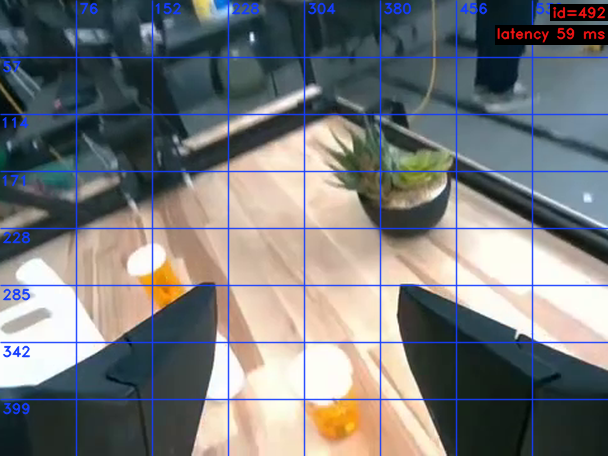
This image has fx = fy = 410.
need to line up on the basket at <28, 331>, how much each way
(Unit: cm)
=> 27.9 centimetres left, then 20.5 centimetres down.
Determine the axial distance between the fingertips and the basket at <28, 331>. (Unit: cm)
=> About 28.1 centimetres.
